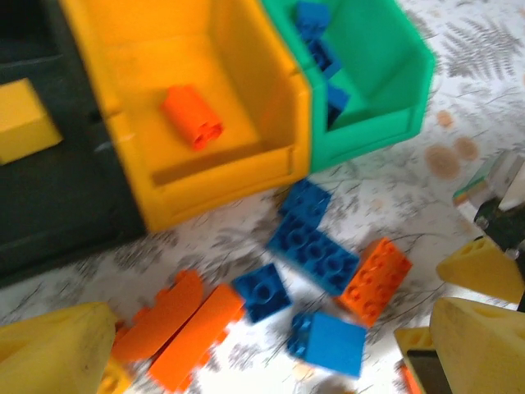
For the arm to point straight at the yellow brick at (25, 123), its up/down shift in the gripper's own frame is 1.1 inches up.
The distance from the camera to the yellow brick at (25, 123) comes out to 7.8 inches.
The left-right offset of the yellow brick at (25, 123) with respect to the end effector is 6.0 inches to the left.
